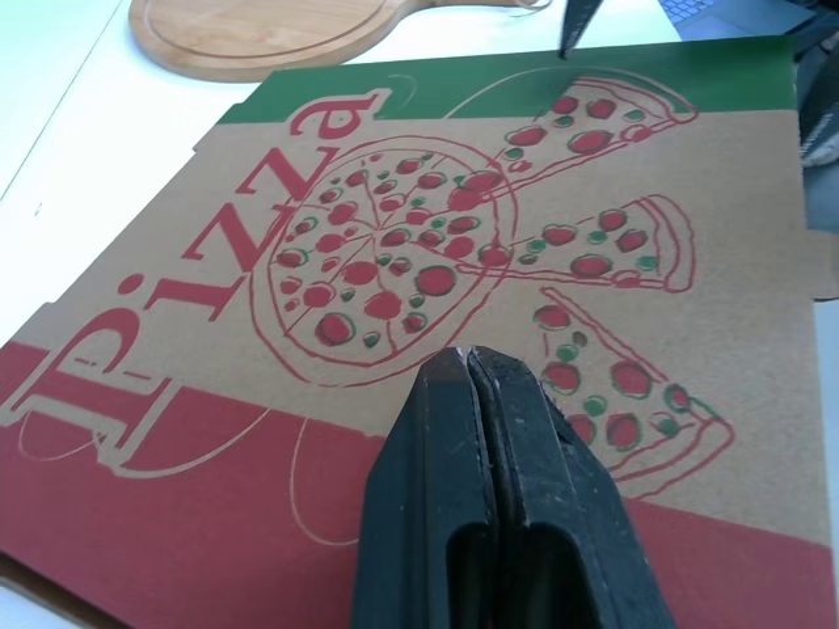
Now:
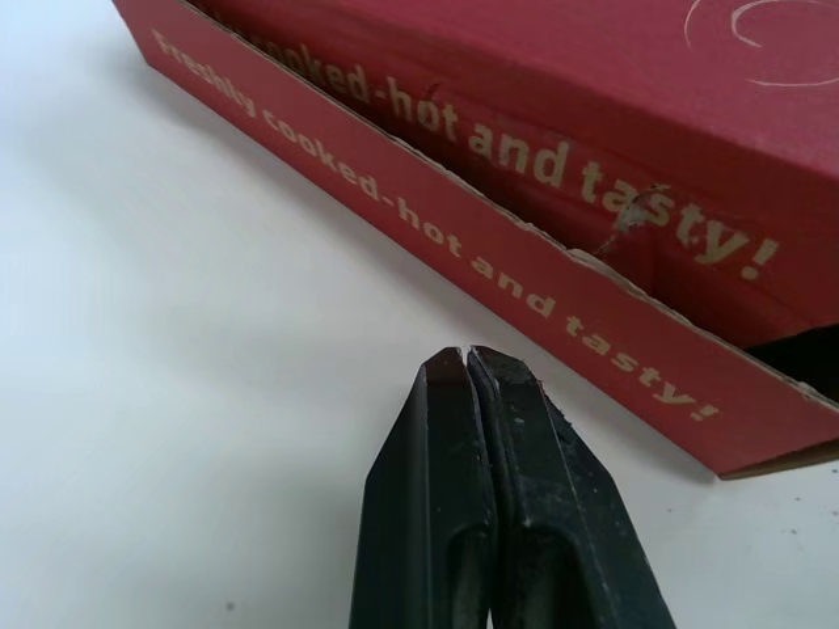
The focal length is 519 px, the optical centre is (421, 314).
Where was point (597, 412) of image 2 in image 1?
out of view
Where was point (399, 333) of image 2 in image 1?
out of view
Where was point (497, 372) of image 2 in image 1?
on the gripper
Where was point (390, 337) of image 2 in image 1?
out of view
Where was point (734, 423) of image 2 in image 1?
out of view
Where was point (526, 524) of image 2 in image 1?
on the gripper
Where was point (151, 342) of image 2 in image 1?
out of view
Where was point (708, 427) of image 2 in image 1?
out of view
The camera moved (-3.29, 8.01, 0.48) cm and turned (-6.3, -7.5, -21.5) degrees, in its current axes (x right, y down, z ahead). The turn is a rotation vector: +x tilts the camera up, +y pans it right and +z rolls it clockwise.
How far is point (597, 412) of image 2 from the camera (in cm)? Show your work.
Same point in image 1: out of view, so can't triangulate
Depth by eye ≈ 12.1 cm
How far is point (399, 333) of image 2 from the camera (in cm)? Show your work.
Same point in image 1: out of view, so can't triangulate
Depth by eye ≈ 13.9 cm
